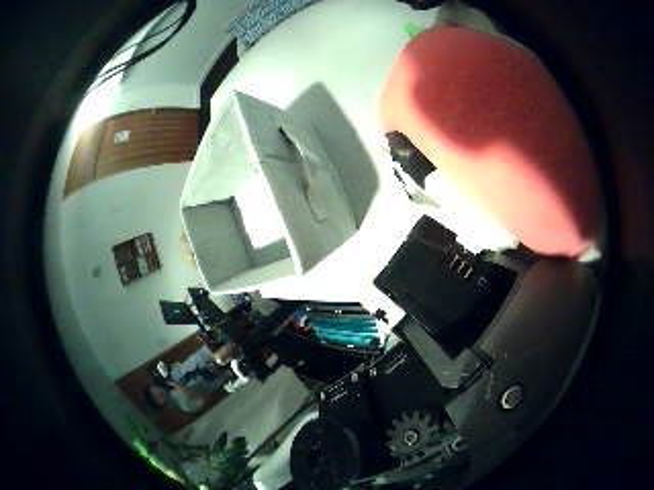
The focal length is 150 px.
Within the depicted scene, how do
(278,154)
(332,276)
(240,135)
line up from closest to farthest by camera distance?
(278,154) < (240,135) < (332,276)

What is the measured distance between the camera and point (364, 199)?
235 millimetres

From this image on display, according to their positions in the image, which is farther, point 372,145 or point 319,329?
point 319,329

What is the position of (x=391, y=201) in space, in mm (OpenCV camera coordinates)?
(100, -60, 217)

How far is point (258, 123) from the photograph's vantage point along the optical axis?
0.413 ft

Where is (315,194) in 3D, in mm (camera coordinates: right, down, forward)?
(-10, -53, 172)

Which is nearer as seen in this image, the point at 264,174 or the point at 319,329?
the point at 264,174

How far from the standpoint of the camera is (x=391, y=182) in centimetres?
20.8

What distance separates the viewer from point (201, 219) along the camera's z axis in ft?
1.06

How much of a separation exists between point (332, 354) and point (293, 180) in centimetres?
169.6

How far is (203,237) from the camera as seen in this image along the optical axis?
317 millimetres

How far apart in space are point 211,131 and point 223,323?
3.322 feet

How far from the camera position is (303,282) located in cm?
36.1

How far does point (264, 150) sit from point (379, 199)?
172 mm

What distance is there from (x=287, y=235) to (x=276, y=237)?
240mm

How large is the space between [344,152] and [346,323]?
0.41 metres

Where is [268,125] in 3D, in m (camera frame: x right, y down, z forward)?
(-0.062, -0.128, 0.139)

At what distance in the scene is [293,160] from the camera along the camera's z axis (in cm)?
15.8

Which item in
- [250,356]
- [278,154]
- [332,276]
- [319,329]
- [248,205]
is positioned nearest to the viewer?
[278,154]

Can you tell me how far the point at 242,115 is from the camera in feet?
0.36

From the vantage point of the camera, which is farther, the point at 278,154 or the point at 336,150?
the point at 336,150

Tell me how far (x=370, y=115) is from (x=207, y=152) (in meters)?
0.26

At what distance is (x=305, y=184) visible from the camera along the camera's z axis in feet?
0.54
